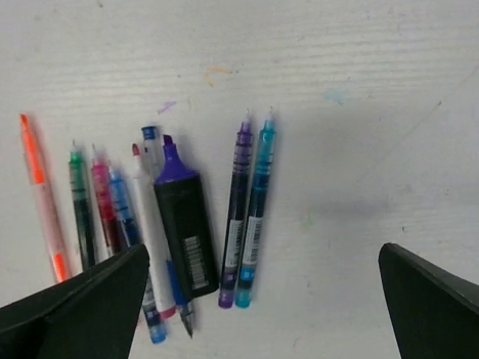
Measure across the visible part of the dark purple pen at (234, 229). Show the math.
Actual size ≈ 12.1 cm
Endpoints: (225, 308), (248, 111)
Apparent size = √((248 - 225)² + (308 - 111)²) = 198 px
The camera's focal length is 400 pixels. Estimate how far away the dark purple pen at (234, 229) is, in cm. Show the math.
Depth = focal length × actual size / apparent size = 400 × 12.1 / 198 = 24.4 cm
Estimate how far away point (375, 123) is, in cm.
22.3
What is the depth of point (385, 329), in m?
0.242
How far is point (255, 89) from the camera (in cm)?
23.1
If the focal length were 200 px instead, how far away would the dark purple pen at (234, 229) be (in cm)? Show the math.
Depth = focal length × actual size / apparent size = 200 × 12.1 / 198 = 12.2 cm
